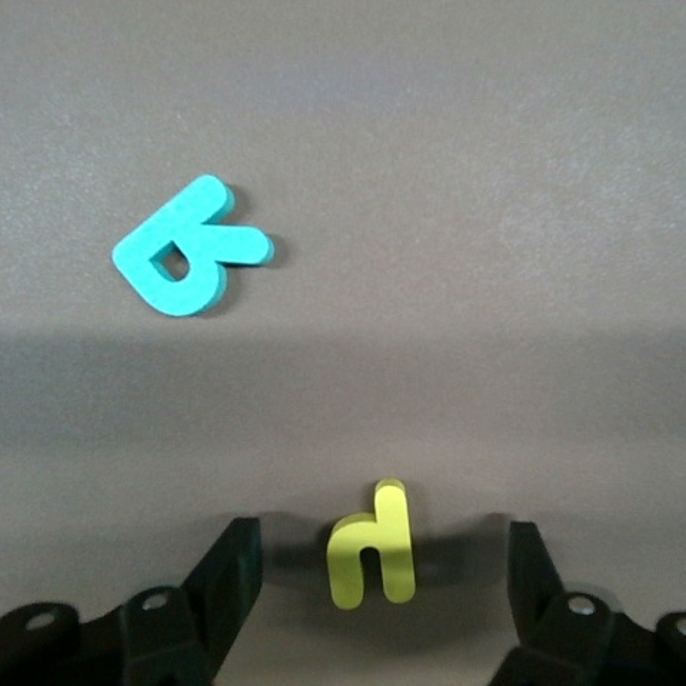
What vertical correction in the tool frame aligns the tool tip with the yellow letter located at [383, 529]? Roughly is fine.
Up: 15 mm.
